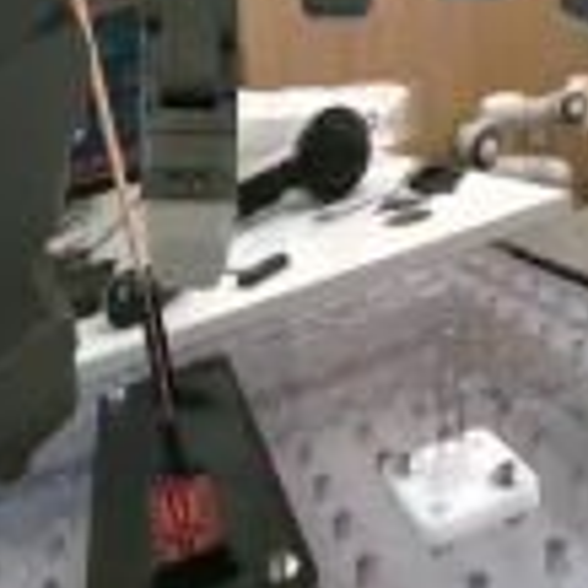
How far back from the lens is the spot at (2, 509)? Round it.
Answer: Around 31 centimetres
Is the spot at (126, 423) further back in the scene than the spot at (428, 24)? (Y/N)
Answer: N
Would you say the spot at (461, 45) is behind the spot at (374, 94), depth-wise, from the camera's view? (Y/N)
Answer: Y
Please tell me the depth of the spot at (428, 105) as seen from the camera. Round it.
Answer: Around 268 centimetres
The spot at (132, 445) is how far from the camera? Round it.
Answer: Around 32 centimetres
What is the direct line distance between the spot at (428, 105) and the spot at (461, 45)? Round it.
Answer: Around 21 centimetres
